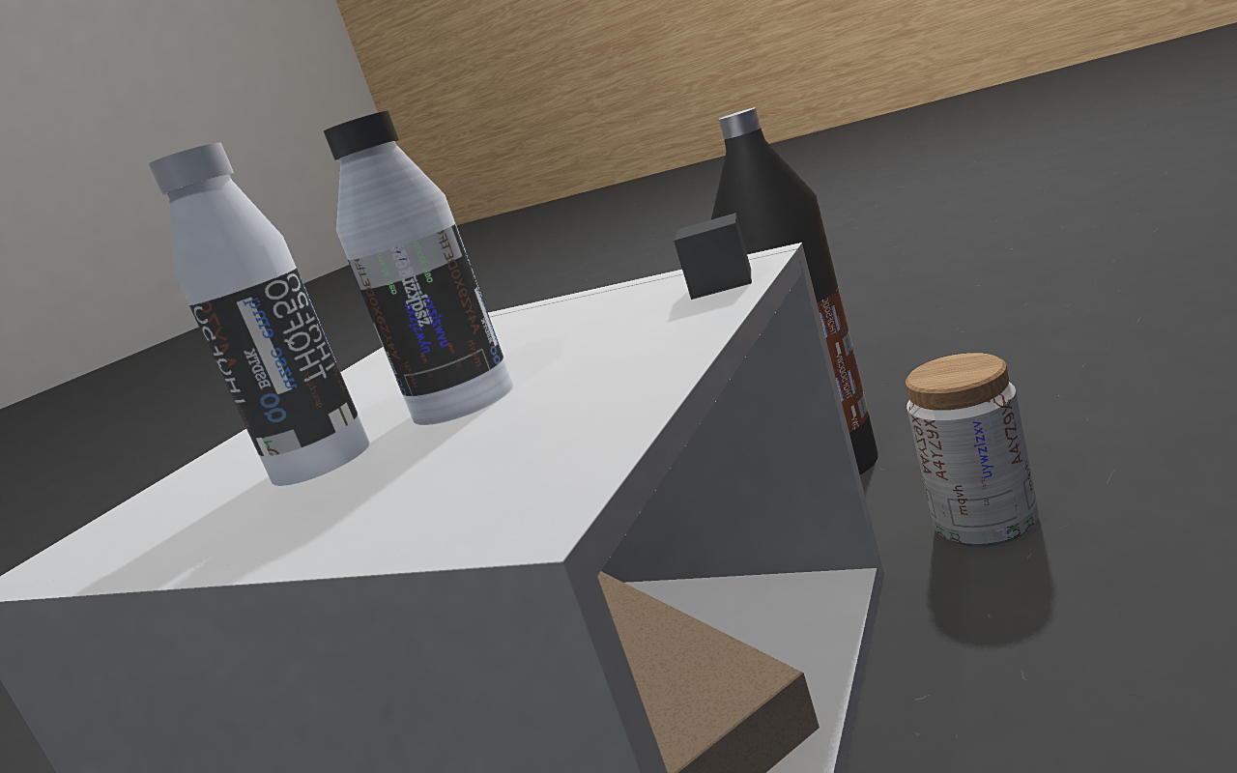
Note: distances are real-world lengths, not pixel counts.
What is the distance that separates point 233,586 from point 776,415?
36.4cm

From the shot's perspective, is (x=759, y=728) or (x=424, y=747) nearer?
(x=424, y=747)

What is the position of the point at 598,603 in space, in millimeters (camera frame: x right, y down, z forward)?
(-6, 63, 263)

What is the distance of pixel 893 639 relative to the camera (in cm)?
54.8

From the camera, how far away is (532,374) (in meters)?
0.450

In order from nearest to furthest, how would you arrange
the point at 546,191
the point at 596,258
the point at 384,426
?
the point at 384,426, the point at 596,258, the point at 546,191

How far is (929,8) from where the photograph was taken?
10.557 ft

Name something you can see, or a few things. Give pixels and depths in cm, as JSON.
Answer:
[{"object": "cube", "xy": [713, 256], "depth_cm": 48.7}, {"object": "bottle", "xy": [415, 275], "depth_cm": 39.7}]

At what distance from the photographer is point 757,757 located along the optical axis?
0.453 m

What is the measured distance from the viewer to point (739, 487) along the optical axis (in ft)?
2.012

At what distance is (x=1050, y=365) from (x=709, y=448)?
42.4 cm

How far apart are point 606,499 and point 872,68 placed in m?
3.489

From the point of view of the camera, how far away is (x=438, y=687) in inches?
11.38

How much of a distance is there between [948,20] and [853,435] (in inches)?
116.56

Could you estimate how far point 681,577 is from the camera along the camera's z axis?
0.661 metres

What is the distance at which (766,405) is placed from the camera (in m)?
0.582

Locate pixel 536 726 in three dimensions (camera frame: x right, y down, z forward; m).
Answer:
(-0.025, 0.105, 0.279)

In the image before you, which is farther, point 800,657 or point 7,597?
point 800,657
